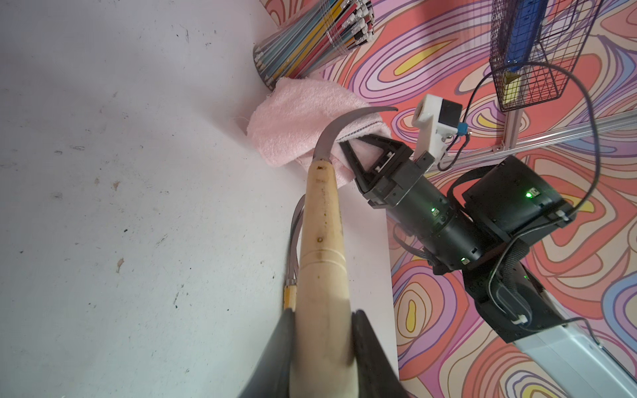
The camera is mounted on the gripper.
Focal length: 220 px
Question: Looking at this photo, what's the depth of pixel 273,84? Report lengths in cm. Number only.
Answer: 38.8

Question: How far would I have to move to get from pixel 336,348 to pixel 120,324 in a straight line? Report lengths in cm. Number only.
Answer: 20.4

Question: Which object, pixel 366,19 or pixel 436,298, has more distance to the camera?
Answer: pixel 436,298

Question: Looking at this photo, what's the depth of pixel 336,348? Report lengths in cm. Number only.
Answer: 7.0

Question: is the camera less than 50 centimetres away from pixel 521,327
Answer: Yes

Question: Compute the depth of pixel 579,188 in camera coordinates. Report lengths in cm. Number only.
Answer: 65.9

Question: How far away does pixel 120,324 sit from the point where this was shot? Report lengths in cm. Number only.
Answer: 17.8

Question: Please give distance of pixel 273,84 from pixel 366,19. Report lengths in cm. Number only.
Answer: 17.3

